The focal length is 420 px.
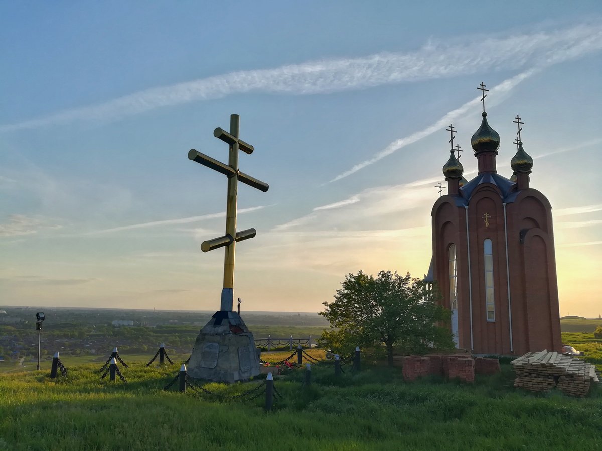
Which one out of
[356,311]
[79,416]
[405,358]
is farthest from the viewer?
[356,311]

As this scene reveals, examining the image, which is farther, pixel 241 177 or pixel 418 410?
pixel 241 177

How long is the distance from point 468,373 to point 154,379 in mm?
10151

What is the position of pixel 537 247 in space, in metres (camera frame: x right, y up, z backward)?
(12.91, -1.19, -23.19)

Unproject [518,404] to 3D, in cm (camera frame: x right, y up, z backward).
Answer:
(519, -427, -1010)

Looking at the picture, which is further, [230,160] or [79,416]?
[230,160]

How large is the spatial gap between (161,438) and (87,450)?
117 centimetres

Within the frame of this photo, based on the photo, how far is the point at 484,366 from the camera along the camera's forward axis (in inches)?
596

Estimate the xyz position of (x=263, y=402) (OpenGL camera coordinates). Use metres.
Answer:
(-0.98, -4.64, -11.13)

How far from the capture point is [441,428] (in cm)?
909

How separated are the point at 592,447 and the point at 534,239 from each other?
1758 cm

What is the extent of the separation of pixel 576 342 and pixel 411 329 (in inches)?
1063

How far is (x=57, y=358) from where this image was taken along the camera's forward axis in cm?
1354

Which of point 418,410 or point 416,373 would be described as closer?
point 418,410

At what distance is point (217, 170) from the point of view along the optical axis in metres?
14.4

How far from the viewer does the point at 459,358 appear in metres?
14.4

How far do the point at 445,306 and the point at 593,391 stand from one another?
513 inches

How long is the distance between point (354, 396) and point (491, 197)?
653 inches

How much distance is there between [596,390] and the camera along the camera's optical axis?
1282cm

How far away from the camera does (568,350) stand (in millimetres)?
22844

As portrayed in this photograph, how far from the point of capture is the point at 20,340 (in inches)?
2763

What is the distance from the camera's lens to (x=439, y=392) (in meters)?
11.6

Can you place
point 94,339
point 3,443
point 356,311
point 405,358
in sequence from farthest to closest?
point 94,339
point 356,311
point 405,358
point 3,443
